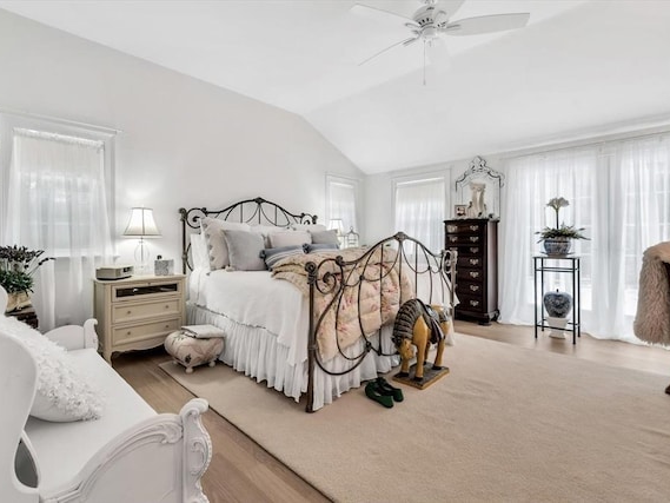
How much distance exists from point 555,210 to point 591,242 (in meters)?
0.55

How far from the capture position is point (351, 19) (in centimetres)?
298

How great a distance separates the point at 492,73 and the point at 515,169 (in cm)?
142

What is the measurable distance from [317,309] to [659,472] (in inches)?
75.3

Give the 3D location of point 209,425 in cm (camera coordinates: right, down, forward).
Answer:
(-79, 109, 208)

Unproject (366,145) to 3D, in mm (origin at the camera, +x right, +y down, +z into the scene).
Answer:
(516, -1758, 5618)

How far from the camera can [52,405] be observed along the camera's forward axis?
3.46 ft

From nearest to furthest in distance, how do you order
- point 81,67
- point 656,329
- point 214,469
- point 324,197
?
point 214,469
point 656,329
point 81,67
point 324,197

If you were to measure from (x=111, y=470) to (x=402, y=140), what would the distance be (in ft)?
17.3

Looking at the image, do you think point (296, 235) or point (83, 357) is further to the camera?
point (296, 235)

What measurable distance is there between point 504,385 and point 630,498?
113 centimetres

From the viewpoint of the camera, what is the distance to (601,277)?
4.14 metres

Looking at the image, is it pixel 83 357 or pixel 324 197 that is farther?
pixel 324 197

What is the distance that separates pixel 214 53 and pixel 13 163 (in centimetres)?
210

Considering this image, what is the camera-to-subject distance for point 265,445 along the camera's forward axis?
1869mm

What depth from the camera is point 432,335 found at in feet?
8.64

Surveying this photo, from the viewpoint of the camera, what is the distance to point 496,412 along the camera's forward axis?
226 cm

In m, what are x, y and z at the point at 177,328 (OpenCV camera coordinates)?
(-1.59, 0.77, 3.34)

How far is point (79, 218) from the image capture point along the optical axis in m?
3.11

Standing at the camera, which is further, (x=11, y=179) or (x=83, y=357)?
(x=11, y=179)

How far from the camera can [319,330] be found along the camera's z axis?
7.37ft

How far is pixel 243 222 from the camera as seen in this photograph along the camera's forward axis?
445cm

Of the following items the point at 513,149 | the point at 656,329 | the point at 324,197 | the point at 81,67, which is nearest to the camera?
the point at 656,329
